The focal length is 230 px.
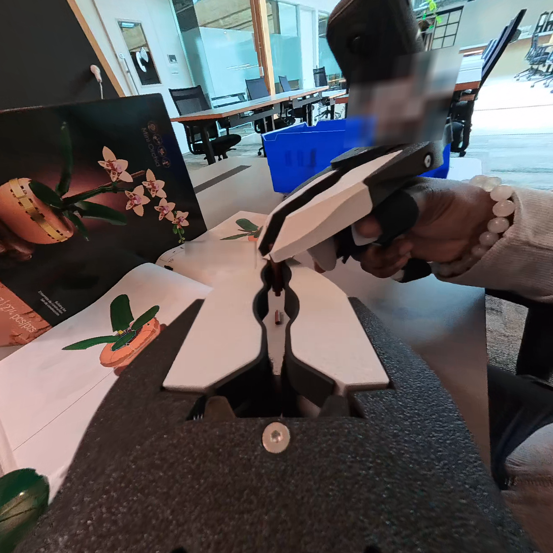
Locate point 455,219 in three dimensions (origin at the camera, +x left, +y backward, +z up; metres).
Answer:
(-0.125, -0.162, 0.040)

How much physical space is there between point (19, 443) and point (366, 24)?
35.8 centimetres

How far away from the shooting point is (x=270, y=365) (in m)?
0.19

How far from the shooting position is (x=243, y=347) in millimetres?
75

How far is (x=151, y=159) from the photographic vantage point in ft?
0.96

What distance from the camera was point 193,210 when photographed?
1.205 ft

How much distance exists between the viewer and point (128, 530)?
3.8 centimetres

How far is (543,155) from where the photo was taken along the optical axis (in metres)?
2.28

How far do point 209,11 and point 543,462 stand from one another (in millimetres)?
6229

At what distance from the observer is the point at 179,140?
14.756 ft

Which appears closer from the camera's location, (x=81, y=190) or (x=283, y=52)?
(x=81, y=190)

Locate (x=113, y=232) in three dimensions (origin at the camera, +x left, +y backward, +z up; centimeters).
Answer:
(19.8, -28.2, 5.3)

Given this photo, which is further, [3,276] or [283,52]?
[283,52]

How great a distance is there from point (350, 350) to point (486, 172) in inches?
119.83

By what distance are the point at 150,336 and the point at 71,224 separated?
0.15m

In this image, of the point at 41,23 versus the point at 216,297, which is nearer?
the point at 216,297

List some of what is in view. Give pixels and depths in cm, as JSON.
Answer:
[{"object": "worktop", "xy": [419, 323], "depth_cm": 20.4}, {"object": "thin brown tube", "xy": [277, 282], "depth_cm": 12.7}]

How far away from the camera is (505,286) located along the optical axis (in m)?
0.20
